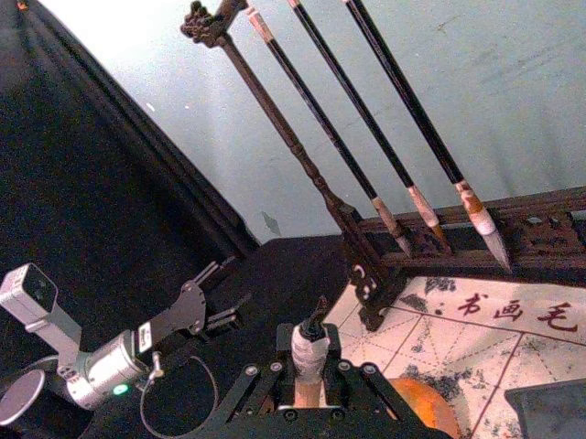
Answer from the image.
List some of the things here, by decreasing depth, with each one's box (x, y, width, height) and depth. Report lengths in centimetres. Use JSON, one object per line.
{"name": "white calligraphy practice sheet", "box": [326, 277, 260, 162], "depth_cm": 29.9}
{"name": "orange round object", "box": [389, 378, 72, 61], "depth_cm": 24.8}
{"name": "dark wooden brush rack", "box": [344, 187, 242, 143], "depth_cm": 23.8}

